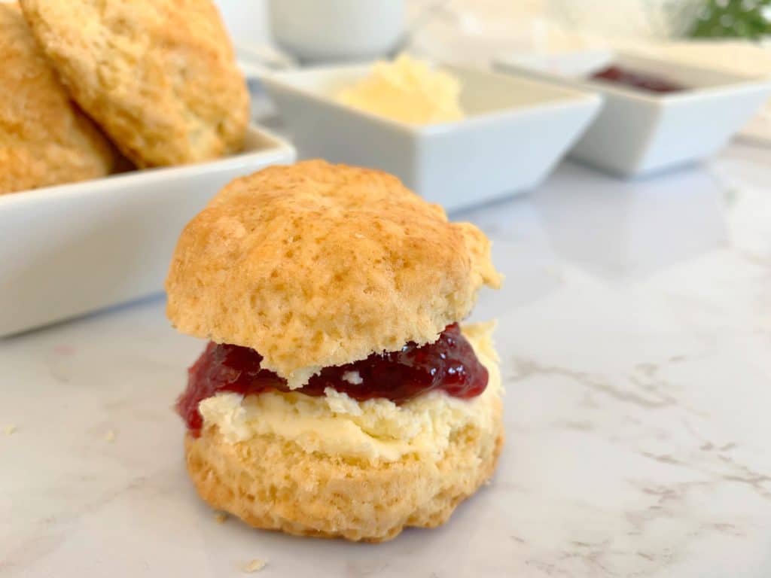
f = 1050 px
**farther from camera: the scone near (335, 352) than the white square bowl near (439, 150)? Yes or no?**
No.

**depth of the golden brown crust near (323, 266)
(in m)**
0.201 meters.

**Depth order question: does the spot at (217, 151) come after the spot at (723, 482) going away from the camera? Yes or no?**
Yes.

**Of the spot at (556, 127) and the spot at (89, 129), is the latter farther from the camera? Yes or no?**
No.

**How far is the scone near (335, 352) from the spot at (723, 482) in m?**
0.092 meters.

